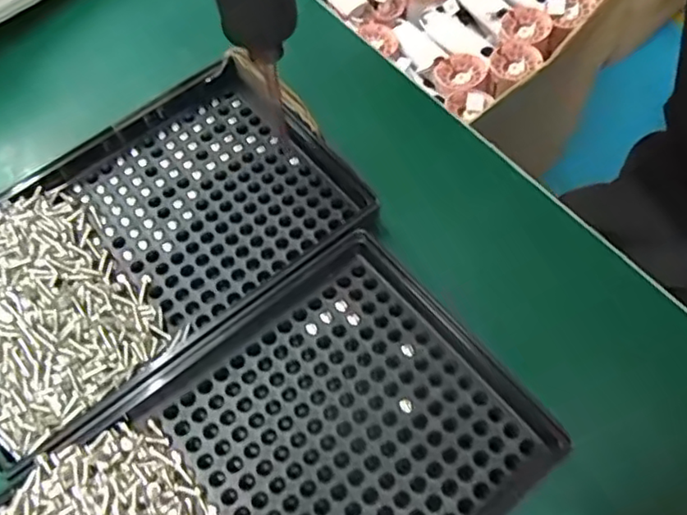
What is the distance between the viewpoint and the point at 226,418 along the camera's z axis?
17.4 centimetres

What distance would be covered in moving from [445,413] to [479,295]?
0.268ft

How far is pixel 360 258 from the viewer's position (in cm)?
19.8

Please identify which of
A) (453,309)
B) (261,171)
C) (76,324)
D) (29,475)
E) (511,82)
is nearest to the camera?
(29,475)

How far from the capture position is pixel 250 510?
0.162m

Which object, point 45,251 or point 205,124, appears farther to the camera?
point 205,124

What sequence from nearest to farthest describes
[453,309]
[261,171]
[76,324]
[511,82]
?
[76,324] < [261,171] < [453,309] < [511,82]

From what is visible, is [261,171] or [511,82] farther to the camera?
[511,82]

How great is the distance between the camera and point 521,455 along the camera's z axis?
6.62 inches

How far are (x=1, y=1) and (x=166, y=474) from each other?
0.209 meters

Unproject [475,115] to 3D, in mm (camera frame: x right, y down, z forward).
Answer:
(159, -172, 743)

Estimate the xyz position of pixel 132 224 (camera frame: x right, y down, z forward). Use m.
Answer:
(-0.072, -0.011, 0.205)

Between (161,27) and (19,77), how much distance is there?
0.065 metres

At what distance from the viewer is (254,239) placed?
0.201m

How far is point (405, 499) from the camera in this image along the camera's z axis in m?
0.164

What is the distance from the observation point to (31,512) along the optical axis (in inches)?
5.99

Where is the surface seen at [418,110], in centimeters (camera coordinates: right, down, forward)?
(3.1, -6.0, 25.1)

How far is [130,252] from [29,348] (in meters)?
0.044

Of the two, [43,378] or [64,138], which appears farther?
[64,138]

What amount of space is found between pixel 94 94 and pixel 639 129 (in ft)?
3.285

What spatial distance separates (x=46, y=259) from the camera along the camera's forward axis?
190 millimetres

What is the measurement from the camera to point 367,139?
254 mm

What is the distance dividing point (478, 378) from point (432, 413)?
17 mm
